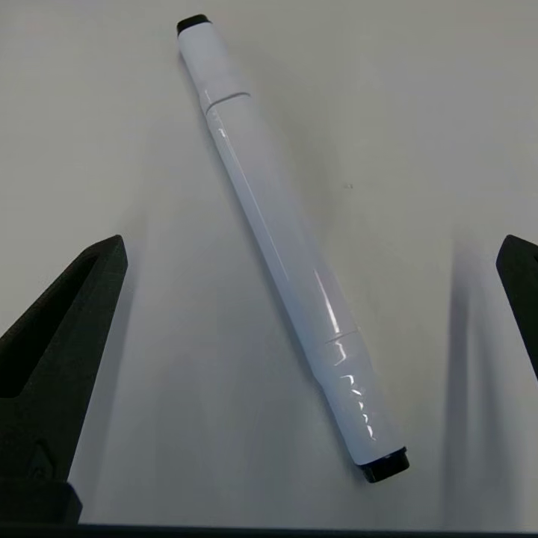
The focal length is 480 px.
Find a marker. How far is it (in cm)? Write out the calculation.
Pixel: (287, 246)
Edge pixels: (263, 258), (313, 237)
Apparent size = √((313 − 263)² + (258 − 237)²) = 54 px
Physical size ≈ 1.6 cm
Distance = focal length × physical size ÷ apparent size = 480 × 1.6 ÷ 54 = 14.2 cm
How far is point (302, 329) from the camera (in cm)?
13.9
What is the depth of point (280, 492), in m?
0.137
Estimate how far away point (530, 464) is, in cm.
14.3
